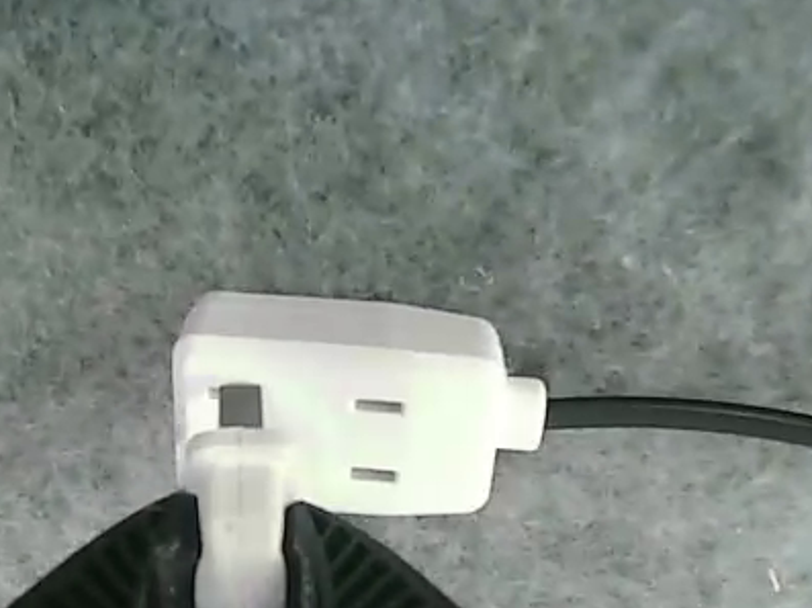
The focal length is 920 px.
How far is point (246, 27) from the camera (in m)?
0.130
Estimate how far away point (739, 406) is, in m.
0.149
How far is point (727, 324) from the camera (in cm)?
14.4
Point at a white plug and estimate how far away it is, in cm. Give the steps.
Position in the image: (395, 402)
Edges: (175, 392), (542, 422)
Size in the image = sqrt((542 - 175)^2 + (422 - 392)^2) = 368 px
Physical size ≈ 5.7 cm
Depth = focal length * physical size / size in the image = 920 * 5.7 / 368 = 14.2 cm
